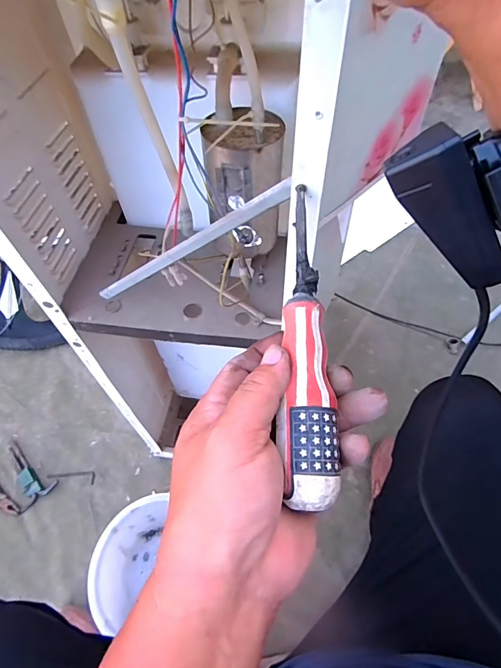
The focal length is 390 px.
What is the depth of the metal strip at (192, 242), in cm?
35.2
